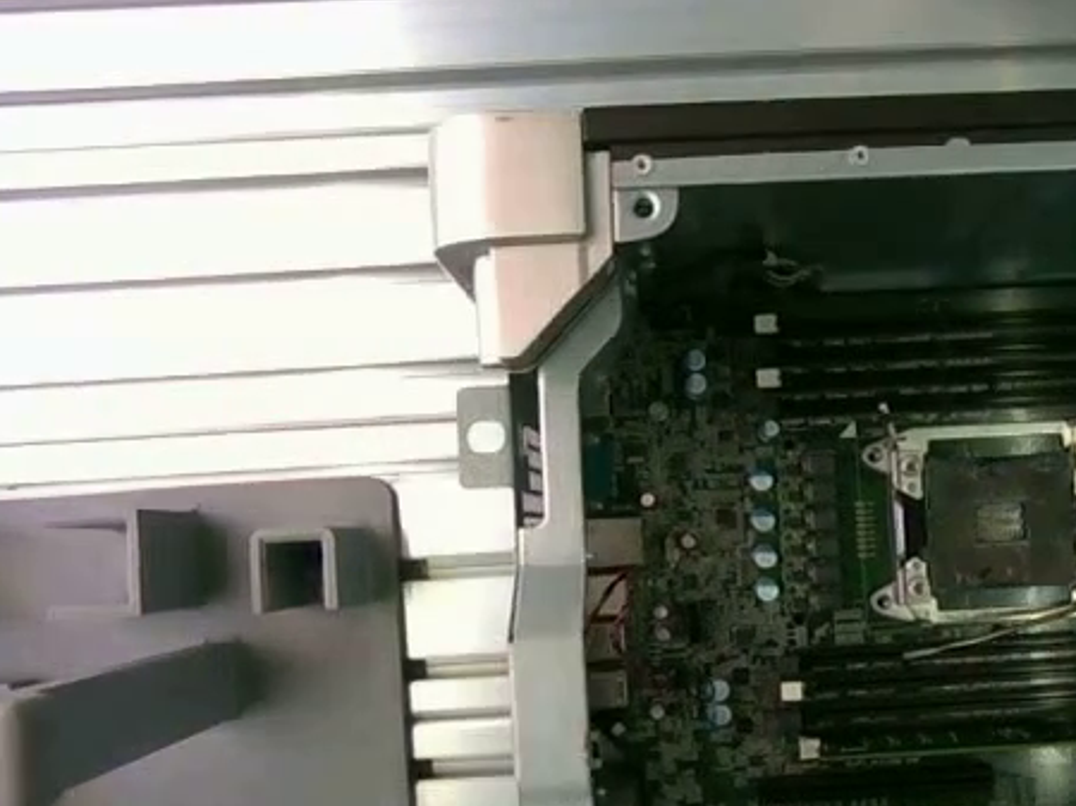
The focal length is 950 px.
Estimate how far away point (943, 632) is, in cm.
36.2
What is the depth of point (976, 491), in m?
0.363
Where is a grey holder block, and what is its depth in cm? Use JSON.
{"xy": [163, 544], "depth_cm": 34.8}
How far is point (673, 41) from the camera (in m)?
0.386
